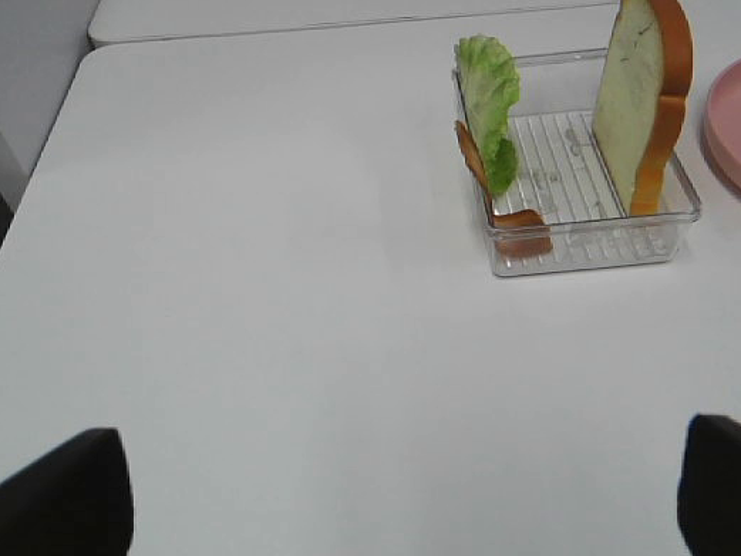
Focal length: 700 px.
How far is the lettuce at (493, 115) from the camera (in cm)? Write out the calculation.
Actual size ≈ 10.9 cm
Opposite edges: (483, 36), (504, 191)
Size in pixels = √((504 - 483)² + (191 - 36)²) = 156 px
Distance = focal length × actual size / size in pixels = 700 × 10.9 / 156 = 48.9 cm
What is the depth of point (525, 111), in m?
0.581
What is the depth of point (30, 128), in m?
0.577
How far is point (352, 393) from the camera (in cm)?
41.5
